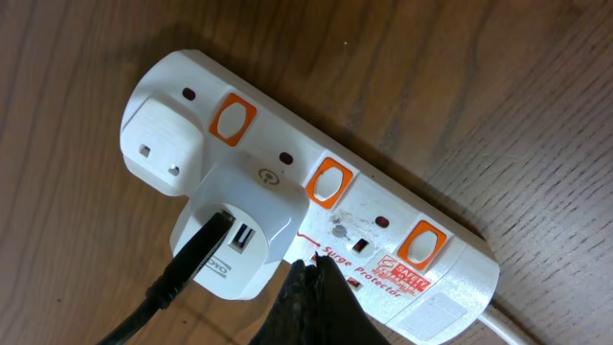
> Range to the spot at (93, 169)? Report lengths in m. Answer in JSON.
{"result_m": 0.212}
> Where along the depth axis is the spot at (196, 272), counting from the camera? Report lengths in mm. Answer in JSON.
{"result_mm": 107}
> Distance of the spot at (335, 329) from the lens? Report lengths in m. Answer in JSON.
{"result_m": 0.058}
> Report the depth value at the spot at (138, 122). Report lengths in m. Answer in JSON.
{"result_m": 0.152}
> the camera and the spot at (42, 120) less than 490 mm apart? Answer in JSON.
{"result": true}
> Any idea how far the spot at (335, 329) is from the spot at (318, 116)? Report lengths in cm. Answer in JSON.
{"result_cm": 11.6}
